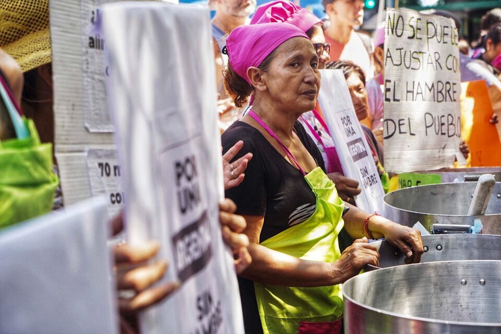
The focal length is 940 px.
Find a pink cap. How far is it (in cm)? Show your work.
Location: (256, 44)
Endpoints: (229, 58), (294, 26)
Size in the image = √((294 - 229)² + (58 - 26)²) = 72 px
Actual size ≈ 20.8 cm
Depth = focal length · actual size / size in the image = 940 · 20.8 / 72 = 271.6 cm
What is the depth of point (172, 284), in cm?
162.4
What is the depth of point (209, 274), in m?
1.76
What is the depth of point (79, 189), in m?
2.06
